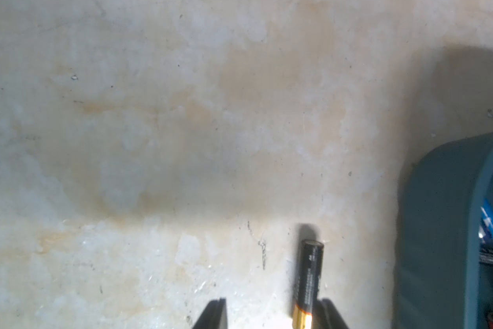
**How far is the dark battery @ (310, 249) displaced sideways from the gripper fingers?**
Right 0.02 metres

**Project the fingertip-to-dark battery @ (310, 249) vector onto the approach axis: how long is it?**
Roughly 0.05 metres

